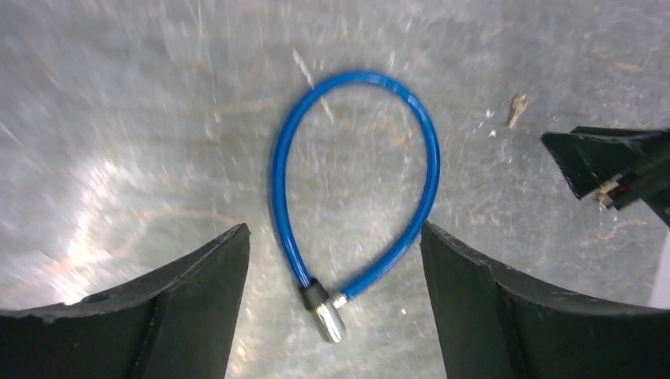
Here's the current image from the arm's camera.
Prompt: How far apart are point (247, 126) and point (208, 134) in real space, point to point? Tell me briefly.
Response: Straight line: 0.031 m.

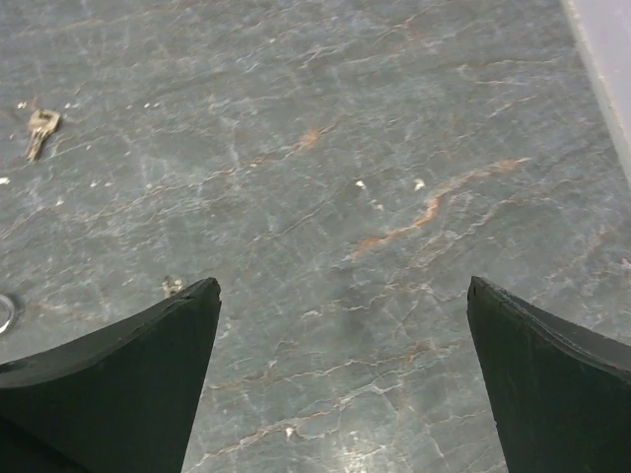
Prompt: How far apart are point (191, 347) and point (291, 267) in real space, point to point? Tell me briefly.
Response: Straight line: 0.189 m.

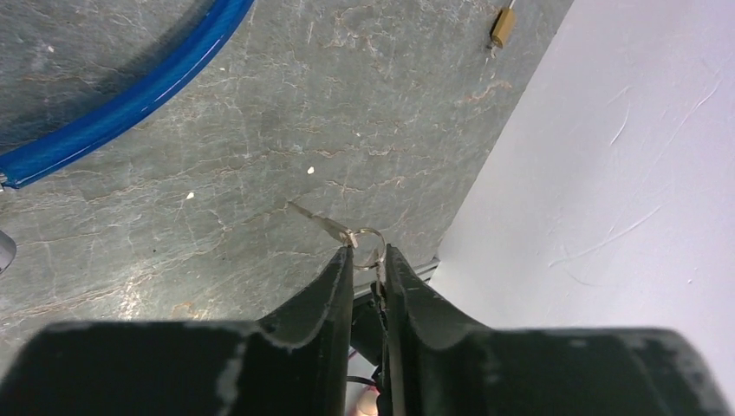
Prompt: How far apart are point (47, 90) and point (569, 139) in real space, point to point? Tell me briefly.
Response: Straight line: 0.698 m.

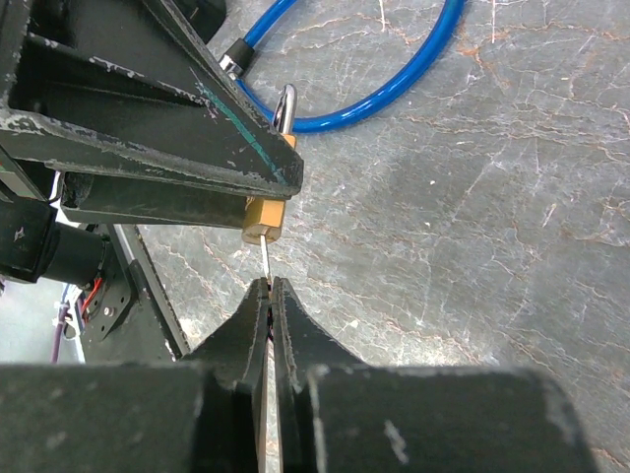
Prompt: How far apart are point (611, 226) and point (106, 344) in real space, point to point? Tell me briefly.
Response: Straight line: 0.426 m.

